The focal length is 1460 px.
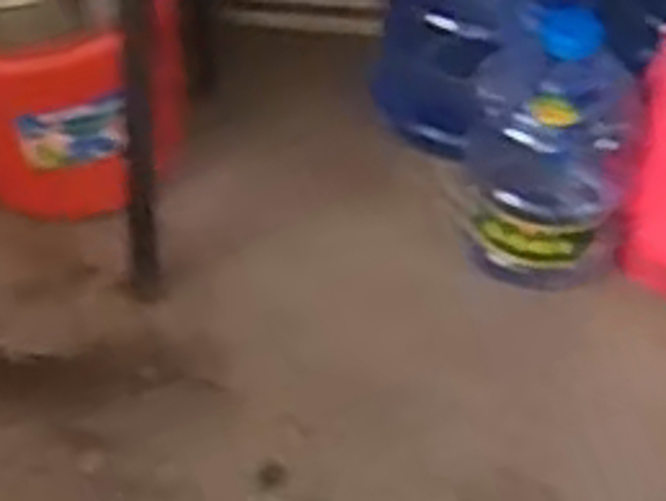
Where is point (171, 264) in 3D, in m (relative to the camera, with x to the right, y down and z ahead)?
(-0.202, 0.018, 1.819)

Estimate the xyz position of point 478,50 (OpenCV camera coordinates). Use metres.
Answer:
(0.170, -0.234, 1.707)

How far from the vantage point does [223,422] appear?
1523 millimetres

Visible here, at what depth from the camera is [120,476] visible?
4.970 ft

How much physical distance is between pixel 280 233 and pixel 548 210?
33.3 cm

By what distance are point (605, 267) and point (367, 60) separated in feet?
1.240

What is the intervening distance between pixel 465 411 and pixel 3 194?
58.4cm

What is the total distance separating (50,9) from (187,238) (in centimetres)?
39.9

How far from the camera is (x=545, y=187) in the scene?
1708 millimetres

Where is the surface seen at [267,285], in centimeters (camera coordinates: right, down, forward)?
(-8.2, 4.3, 180.8)

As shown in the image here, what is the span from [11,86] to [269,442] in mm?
481

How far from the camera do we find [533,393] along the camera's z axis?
1606 millimetres

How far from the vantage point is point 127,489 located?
1.503 m

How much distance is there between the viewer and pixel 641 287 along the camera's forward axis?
5.519 feet

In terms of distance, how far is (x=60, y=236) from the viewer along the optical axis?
1.680 meters

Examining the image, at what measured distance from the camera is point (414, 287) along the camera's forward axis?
1.786 m

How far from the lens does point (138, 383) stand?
157.1cm
